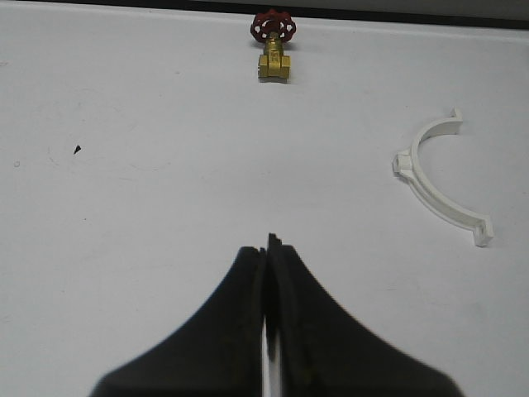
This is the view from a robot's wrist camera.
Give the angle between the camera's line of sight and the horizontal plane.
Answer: around 58 degrees
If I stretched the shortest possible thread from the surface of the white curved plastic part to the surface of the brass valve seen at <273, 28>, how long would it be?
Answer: around 14.6 centimeters
